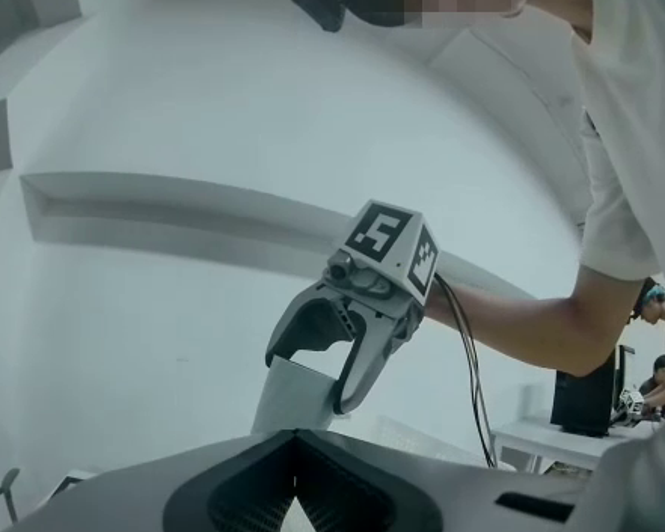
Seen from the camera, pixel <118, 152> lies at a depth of 17.0 inches.
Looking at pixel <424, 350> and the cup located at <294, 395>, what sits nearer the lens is the cup located at <294, 395>.
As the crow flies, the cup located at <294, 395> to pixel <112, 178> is 27.4 inches.
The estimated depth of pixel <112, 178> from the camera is 17.1 inches.
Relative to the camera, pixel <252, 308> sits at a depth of 24.0 inches.
